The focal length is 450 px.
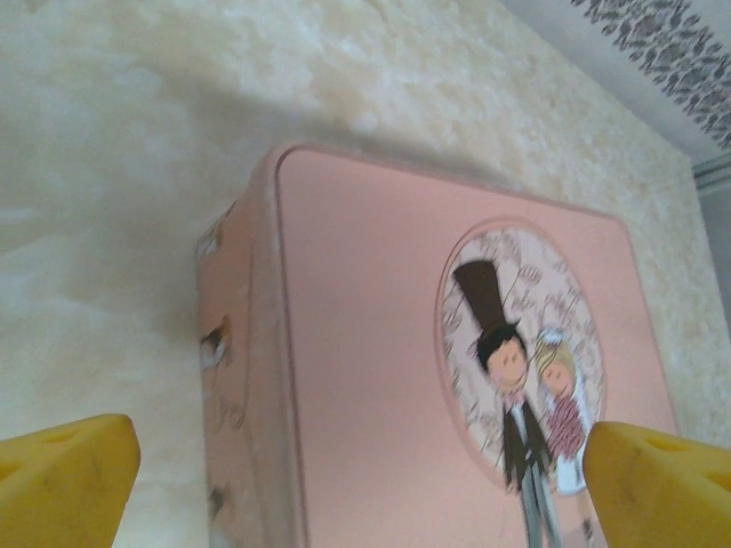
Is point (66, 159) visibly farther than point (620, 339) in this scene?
No

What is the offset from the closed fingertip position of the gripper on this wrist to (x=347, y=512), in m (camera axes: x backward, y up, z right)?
(-0.031, -0.031, -0.004)

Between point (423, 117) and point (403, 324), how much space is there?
22.0 centimetres

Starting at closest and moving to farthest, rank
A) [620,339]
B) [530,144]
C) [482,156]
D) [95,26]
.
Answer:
1. [95,26]
2. [620,339]
3. [482,156]
4. [530,144]

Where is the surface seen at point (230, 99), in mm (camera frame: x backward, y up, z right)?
(-236, 94, -68)

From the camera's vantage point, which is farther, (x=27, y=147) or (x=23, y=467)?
(x=27, y=147)

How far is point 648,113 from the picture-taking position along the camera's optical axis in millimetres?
599

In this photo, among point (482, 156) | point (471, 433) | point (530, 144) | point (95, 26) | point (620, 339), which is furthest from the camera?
point (530, 144)

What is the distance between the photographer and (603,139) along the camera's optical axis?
508mm

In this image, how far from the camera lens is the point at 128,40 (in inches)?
8.35

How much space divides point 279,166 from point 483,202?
9.8 cm

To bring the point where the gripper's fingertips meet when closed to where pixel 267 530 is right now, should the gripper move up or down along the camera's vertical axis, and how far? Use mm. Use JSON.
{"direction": "down", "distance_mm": 41}

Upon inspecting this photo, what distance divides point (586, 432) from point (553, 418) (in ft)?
0.084

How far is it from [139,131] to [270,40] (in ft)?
0.342

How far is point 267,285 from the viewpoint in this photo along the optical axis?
0.136m

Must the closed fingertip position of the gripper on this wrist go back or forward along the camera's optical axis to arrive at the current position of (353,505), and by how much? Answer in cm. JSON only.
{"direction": "forward", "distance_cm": 3.3}

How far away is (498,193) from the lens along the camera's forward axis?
0.676ft

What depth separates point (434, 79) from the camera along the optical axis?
34.7cm

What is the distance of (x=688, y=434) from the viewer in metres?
0.450

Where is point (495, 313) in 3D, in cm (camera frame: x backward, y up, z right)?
(-18.4, -1.5, 5.6)

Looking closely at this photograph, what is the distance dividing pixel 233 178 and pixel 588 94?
467 millimetres

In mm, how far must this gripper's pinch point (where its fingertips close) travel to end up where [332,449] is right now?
37

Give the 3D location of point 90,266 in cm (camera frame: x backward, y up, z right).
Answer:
(-18.0, 0.5, -10.8)

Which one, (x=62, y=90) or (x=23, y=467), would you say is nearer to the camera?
(x=23, y=467)

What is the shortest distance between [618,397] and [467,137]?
0.717 feet

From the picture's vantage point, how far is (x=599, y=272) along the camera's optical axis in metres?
0.244

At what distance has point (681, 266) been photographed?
0.550 meters
